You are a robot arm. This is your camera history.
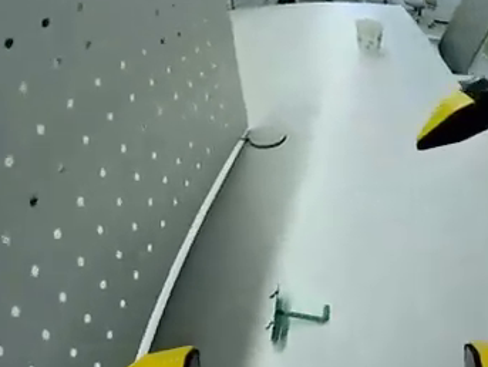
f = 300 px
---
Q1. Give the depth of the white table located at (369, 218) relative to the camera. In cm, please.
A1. approx. 26.8 cm

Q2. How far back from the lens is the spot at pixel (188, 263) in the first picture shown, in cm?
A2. approx. 27.7 cm

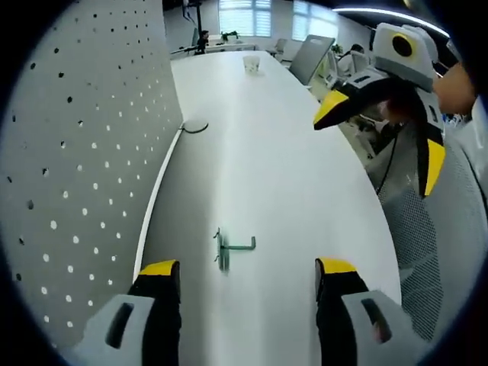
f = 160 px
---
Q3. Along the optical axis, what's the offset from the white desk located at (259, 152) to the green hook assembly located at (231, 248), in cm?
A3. approx. -9.5 cm

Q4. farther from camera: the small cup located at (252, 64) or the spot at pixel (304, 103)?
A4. the small cup located at (252, 64)

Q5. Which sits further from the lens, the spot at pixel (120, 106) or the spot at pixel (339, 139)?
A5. the spot at pixel (339, 139)

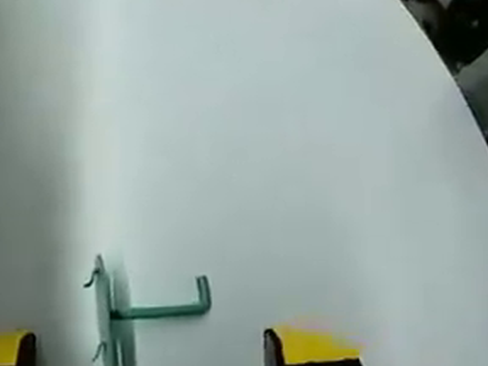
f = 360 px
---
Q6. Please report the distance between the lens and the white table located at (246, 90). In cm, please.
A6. approx. 18.3 cm

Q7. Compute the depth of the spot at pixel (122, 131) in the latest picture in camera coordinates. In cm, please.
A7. approx. 15.6 cm

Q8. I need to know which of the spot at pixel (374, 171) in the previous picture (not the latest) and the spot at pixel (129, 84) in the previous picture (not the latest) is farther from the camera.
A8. the spot at pixel (374, 171) in the previous picture (not the latest)

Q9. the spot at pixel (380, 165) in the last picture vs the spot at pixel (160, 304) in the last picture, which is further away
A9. the spot at pixel (380, 165) in the last picture

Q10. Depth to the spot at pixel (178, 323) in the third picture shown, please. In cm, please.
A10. approx. 12.5 cm

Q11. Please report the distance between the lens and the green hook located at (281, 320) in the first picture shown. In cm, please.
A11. approx. 20.9 cm

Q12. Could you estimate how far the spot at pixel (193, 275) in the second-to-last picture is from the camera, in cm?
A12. approx. 15.1 cm

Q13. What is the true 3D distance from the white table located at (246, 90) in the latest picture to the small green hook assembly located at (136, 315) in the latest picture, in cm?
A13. approx. 12.2 cm

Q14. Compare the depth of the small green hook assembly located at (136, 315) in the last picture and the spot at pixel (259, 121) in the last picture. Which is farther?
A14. the spot at pixel (259, 121) in the last picture

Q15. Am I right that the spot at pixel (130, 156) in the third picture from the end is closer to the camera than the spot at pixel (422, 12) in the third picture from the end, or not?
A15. yes

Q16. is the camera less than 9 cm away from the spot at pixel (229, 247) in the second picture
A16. no

